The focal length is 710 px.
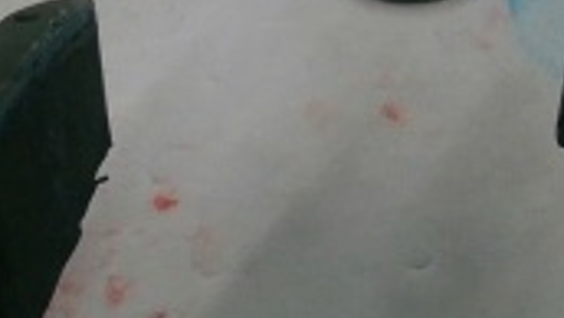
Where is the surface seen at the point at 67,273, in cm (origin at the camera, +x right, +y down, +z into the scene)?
(-3.9, 2.0, 13.2)

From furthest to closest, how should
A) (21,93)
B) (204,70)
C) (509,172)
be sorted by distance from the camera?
1. (204,70)
2. (509,172)
3. (21,93)

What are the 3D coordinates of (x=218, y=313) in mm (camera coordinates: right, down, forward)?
(-11, 26, 124)

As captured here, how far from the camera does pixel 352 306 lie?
121 millimetres

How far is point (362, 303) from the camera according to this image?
0.397 feet

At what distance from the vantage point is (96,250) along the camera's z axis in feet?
0.437

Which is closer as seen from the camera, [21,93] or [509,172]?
[21,93]

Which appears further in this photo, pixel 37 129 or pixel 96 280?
pixel 96 280

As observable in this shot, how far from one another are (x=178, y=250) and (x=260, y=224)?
0.61 inches

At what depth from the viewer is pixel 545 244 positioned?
12.0 centimetres

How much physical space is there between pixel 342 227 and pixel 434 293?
0.063 feet

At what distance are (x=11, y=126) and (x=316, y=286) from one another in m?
0.063

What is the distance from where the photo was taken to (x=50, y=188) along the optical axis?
89 millimetres

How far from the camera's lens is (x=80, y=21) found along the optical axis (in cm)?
9.8

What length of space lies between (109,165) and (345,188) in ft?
0.153

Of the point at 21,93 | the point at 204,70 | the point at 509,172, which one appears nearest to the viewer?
the point at 21,93

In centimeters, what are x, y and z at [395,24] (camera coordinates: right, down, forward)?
(2.3, -2.8, 14.3)

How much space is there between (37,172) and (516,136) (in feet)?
0.275

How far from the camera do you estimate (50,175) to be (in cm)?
8.9

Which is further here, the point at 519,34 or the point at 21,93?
the point at 519,34

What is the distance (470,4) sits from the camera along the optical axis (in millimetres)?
142

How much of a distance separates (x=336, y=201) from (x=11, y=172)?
0.064 metres

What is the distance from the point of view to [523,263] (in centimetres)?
11.9
